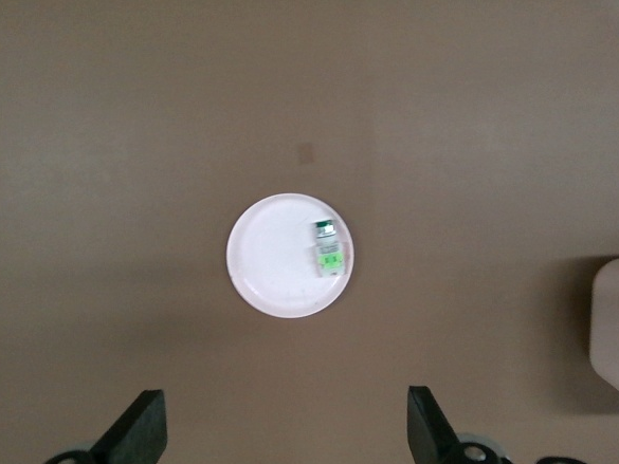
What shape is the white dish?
It is round.
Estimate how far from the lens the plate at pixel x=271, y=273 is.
~619 mm.
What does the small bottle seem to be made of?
Clear plastic or glass
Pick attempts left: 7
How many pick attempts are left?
There are 7 pick attempts left.
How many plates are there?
There is one plate.
